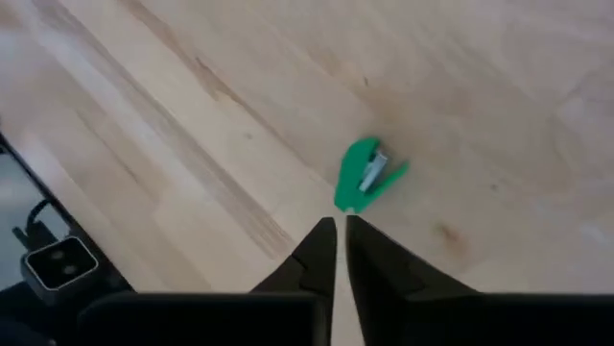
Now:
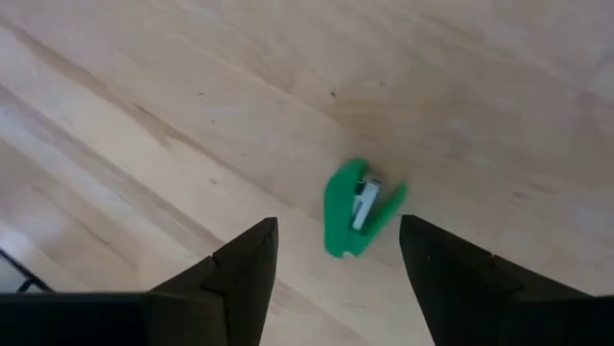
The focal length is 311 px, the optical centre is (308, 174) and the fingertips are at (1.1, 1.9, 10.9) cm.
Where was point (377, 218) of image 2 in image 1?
[380, 185]
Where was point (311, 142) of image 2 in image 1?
[339, 116]
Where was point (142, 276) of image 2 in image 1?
[161, 211]
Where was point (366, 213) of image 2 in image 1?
[372, 179]
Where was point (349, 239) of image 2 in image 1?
[355, 198]
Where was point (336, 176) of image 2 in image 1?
[353, 146]
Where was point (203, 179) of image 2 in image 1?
[240, 132]
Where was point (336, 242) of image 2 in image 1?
[343, 198]
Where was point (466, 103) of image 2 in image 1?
[467, 107]
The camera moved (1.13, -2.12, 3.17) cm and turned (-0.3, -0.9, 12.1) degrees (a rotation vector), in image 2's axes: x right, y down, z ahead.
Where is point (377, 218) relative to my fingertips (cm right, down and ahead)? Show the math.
Same point in image 1: (380, 185)
Lens distortion: small
Corrected for the turn = (380, 185) rotated by (0.3, 0.9, -12.1) degrees = (386, 168)
Shift in y = 168 - 218 = -50 px
Pixels from centre = 168 - 174 = -6 px
Depth = (focal length * move down - pixels from centre * move ahead) / shift = (311 * (-2.12) - (-6) * 3.17) / (-50) = (-659.32 - (-19.02)) / (-50) = -640.3 / (-50) = 12.8 cm
Right of the camera = (x - centre x) * depth / focal length = (377 - 308) * 12.8 / 311 = 2.8 cm
Down from the camera = (y - centre y) * depth / focal length = (218 - 174) * 12.8 / 311 = 1.8 cm
From the fingertips = (right, down, depth) - fingertips = (2.8, 1.8, 12.8) - (1.1, 1.9, 10.9) = (1.7, -0.1, 1.9) cm
Between the fingers? no
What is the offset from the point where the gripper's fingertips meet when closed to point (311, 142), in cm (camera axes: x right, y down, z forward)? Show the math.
Same point in image 1: (339, 116)
Lens distortion: small
Corrected for the turn = (339, 116) rotated by (0.3, 0.9, -12.1) degrees = (331, 109)
Shift in y = 109 - 142 = -33 px
Pixels from centre = 109 - 174 = -65 px
Depth = (focal length * move down - pixels from centre * move ahead) / shift = (311 * (-2.12) - (-65) * 3.17) / (-33) = (-659.32 - (-206.05)) / (-33) = -453.27 / (-33) = 13.7 cm
Right of the camera = (x - centre x) * depth / focal length = (311 - 308) * 13.7 / 311 = 0.1 cm
Down from the camera = (y - centre y) * depth / focal length = (142 - 174) * 13.7 / 311 = -1.4 cm
From the fingertips = (right, down, depth) - fingertips = (0.1, -1.4, 13.7) - (1.1, 1.9, 10.9) = (-1.0, -3.3, 2.8) cm
Between the fingers? no
